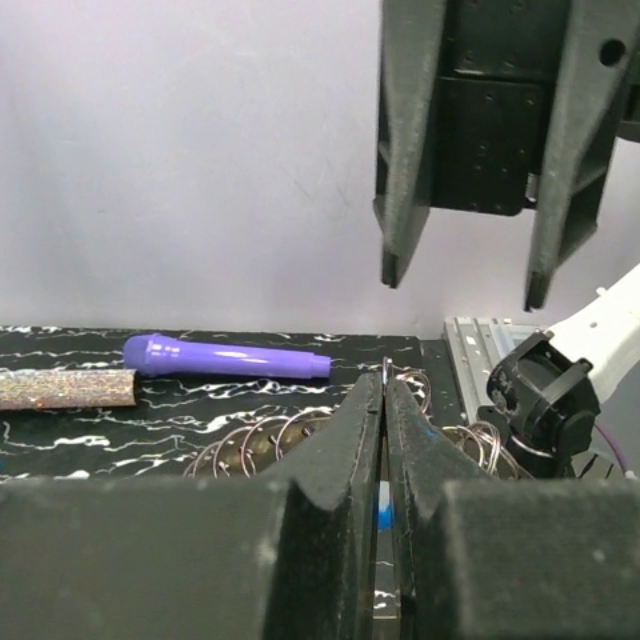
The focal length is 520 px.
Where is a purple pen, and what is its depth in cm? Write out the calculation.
Position in the image: (155, 354)
Edge pixels: (124, 354), (329, 358)
Apparent size = √((329 − 124)² + (358 − 354)²) = 205 px
Actual size ≈ 23.1 cm
Depth = focal length × actual size / apparent size = 520 × 23.1 / 205 = 58.6 cm
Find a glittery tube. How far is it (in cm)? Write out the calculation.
Position in the image: (10, 390)
Edge pixels: (53, 370), (55, 406)
Apparent size = √((55 − 53)² + (406 − 370)²) = 36 px
Actual size ≈ 3.8 cm
Depth = focal length × actual size / apparent size = 520 × 3.8 / 36 = 54.9 cm
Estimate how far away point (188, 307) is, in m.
0.708
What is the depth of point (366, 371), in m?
0.648
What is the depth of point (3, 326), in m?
0.676
